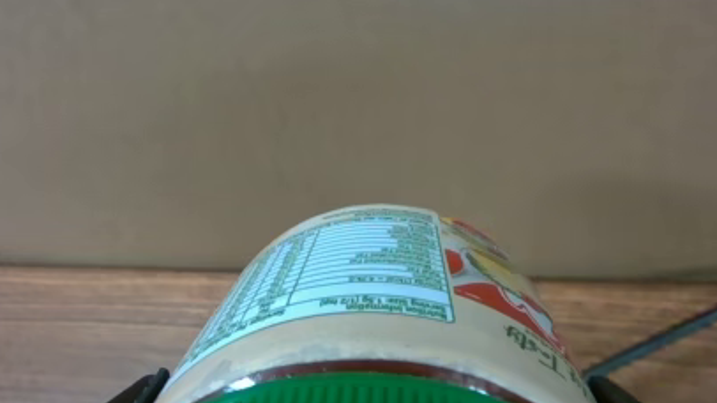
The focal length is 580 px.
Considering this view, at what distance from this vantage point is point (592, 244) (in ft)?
0.756

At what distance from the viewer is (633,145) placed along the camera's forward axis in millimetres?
186

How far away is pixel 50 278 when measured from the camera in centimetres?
34.9

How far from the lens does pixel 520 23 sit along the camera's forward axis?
161mm

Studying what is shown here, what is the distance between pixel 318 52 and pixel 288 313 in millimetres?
124

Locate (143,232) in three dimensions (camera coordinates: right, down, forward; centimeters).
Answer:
(-11.1, 1.6, 30.0)

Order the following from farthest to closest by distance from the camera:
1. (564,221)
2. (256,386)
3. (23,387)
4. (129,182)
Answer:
(23,387) > (129,182) > (564,221) > (256,386)

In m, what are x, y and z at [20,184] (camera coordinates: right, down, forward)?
(-0.169, -0.008, 0.290)

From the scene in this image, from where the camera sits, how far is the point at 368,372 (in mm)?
67

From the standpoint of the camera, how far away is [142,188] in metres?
0.269

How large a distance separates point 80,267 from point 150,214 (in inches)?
3.81

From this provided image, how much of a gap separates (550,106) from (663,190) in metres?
0.056

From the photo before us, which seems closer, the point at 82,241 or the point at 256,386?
the point at 256,386

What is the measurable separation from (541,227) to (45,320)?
0.908 feet

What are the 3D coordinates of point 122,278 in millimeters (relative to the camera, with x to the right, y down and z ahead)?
(-134, 44, 332)

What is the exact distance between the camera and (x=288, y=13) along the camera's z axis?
177 mm

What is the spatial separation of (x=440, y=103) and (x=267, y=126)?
2.67 inches

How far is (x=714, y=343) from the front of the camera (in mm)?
218

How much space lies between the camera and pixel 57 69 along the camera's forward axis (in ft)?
0.720

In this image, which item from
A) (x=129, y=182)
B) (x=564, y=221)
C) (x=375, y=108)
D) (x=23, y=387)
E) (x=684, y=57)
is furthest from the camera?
(x=23, y=387)

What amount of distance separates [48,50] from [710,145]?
233mm

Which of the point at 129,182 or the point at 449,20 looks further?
the point at 129,182

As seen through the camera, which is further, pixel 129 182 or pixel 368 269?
pixel 129 182
